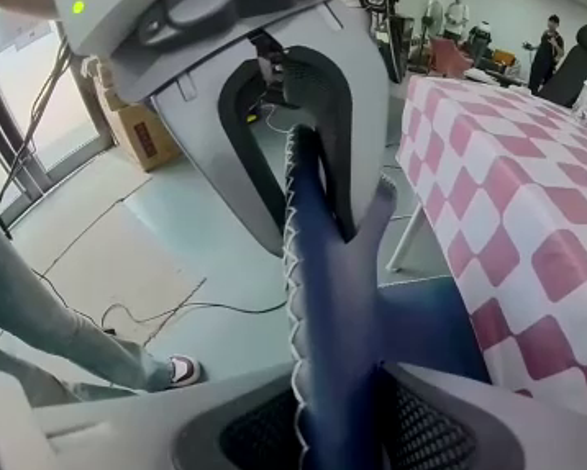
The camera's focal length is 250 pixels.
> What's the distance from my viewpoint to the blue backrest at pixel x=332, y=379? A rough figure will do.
0.09 m
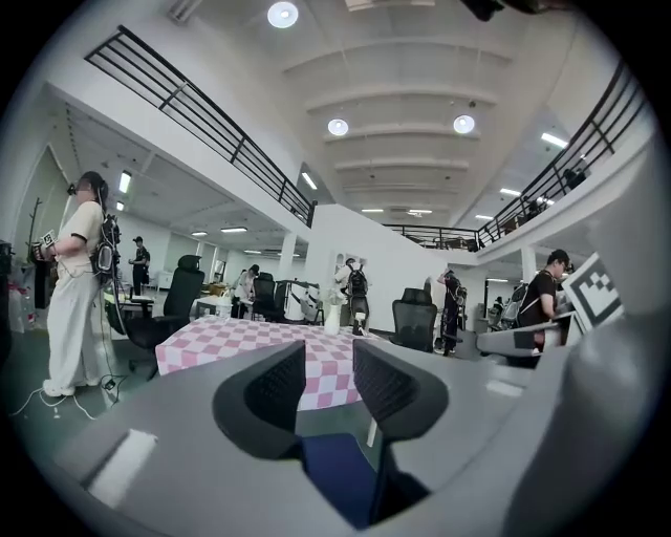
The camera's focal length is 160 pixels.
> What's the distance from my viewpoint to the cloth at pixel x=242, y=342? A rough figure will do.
0.64 m
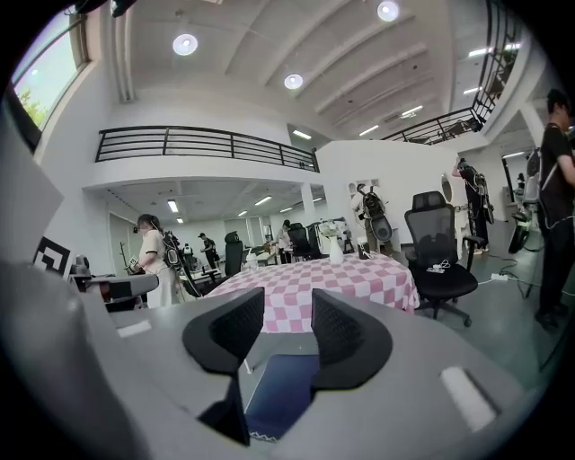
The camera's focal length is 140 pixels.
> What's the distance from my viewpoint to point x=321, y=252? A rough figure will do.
3.24 m
